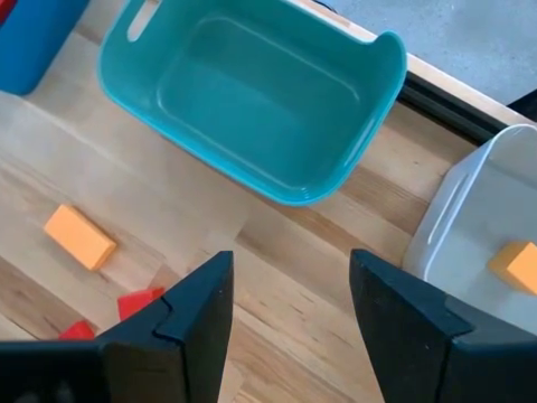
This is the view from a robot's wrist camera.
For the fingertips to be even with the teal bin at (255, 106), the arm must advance 25.1 cm.
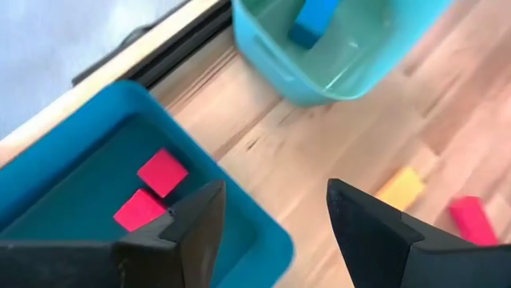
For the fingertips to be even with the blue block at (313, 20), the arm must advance 18.4 cm.
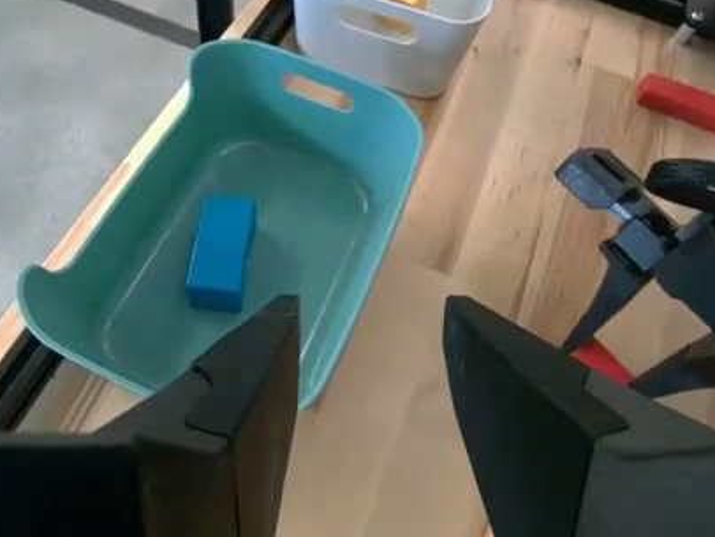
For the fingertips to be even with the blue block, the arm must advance 19.5 cm.
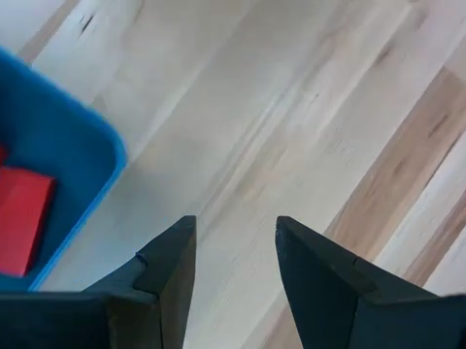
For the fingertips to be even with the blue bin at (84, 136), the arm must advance 9.9 cm.
